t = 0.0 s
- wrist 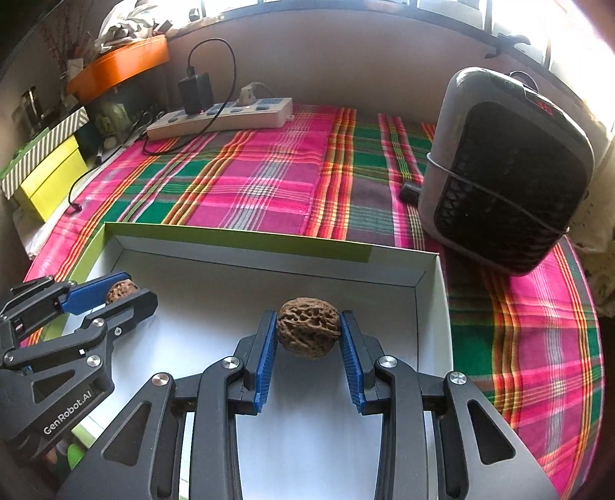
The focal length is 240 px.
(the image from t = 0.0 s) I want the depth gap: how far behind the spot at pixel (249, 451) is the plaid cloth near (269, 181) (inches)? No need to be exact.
Approx. 5 in.

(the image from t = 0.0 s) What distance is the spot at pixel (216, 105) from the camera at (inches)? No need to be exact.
Approx. 13 in.

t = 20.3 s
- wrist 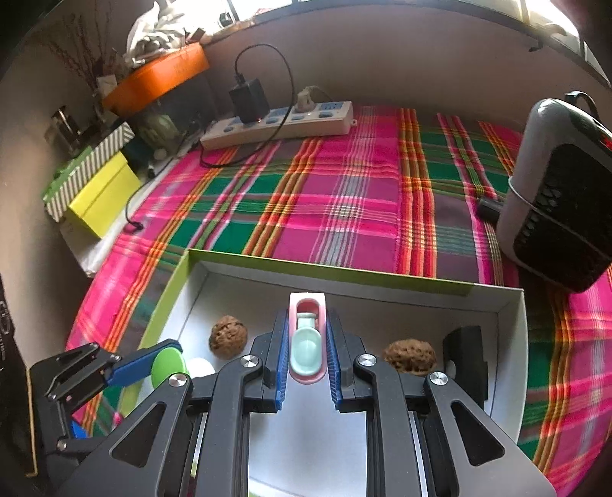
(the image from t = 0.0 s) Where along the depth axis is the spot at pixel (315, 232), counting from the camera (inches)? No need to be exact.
Approx. 7 in.

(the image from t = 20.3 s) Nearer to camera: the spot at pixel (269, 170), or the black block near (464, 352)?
The black block near (464, 352).

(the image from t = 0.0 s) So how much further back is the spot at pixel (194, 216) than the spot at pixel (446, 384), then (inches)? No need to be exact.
Approx. 5 in.

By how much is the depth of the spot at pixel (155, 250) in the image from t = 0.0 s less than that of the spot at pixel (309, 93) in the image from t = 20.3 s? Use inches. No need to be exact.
6 in.

